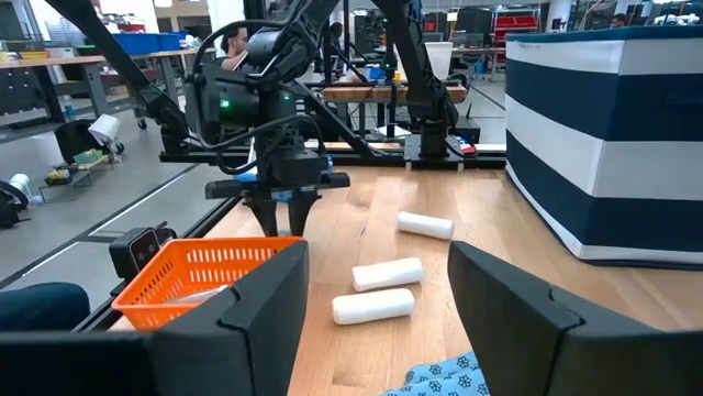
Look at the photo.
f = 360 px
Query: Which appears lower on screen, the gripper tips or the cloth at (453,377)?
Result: the cloth at (453,377)
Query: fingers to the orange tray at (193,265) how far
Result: 33.7 cm
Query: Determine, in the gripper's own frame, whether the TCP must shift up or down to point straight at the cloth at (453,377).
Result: down
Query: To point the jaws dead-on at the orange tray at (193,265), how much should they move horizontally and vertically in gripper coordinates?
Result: left 18.2 cm and down 15.2 cm
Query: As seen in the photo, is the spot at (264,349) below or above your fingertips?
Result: below
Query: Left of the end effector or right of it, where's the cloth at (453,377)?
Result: right
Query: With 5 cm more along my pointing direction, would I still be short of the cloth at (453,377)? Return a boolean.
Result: true
